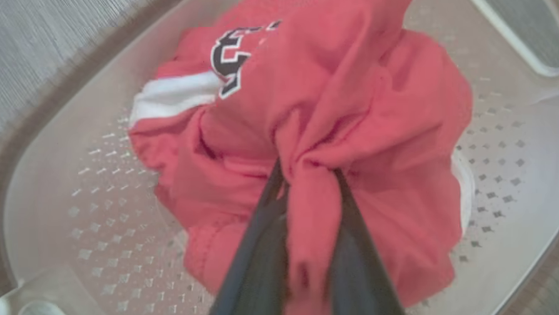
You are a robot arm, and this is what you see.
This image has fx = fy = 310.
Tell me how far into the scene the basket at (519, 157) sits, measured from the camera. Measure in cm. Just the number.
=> 18.5
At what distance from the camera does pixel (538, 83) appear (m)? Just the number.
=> 0.152
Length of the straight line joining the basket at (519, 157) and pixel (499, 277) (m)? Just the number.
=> 0.077
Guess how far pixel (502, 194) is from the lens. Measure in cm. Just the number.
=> 19.7
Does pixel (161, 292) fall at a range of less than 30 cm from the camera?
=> yes
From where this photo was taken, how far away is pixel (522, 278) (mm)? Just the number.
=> 161
